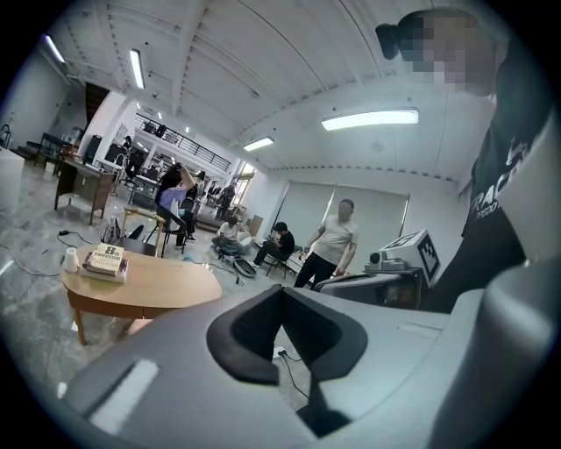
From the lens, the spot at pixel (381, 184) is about 2.418 m away.
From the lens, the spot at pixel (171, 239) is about 2.047 m away.
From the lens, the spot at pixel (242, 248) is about 2.887 m away.
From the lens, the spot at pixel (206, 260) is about 2.021 m away.
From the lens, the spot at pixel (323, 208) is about 3.492 m away.
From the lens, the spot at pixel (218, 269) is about 1.950 m away.
